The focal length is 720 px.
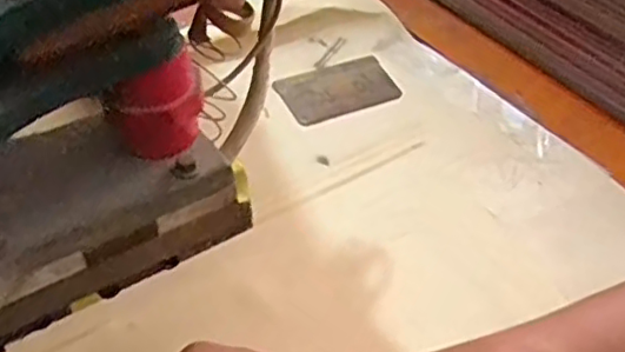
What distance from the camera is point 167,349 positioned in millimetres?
365

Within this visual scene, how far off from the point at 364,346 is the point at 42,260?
0.17 m

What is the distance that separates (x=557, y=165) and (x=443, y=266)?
0.376 ft

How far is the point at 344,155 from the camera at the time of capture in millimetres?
464

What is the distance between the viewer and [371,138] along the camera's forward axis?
0.47m

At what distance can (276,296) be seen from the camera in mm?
389

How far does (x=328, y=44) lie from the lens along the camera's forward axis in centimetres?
53.8

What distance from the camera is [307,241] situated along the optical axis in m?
0.41

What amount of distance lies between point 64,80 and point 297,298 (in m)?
0.19

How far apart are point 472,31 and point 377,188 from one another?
0.19 meters

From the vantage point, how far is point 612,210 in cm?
43.1

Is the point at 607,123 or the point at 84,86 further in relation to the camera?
the point at 607,123

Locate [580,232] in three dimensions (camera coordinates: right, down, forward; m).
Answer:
(0.157, 0.033, 0.422)

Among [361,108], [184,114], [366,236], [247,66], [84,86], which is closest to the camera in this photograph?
[84,86]

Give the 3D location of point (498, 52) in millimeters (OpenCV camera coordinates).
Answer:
(142, -94, 549)

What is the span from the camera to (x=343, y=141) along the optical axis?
1.544 ft

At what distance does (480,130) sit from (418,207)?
0.09m

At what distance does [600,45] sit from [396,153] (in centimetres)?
16.5

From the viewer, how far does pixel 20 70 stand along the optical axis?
0.23m

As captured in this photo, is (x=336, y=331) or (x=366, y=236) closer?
(x=336, y=331)

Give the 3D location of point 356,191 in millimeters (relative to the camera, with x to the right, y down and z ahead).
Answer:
(27, 9, 441)

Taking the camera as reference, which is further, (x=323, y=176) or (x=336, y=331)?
(x=323, y=176)

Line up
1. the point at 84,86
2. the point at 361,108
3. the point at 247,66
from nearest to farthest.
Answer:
the point at 84,86 → the point at 247,66 → the point at 361,108
